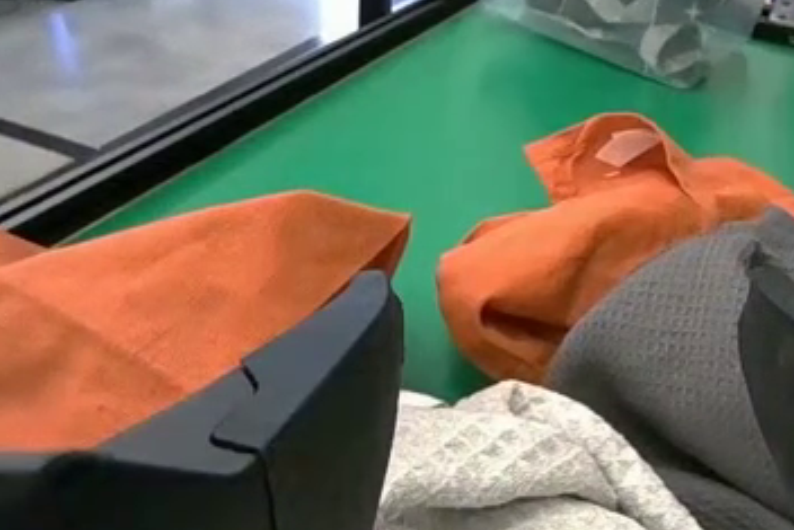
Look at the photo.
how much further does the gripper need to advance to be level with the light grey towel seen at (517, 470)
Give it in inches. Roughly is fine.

3 in

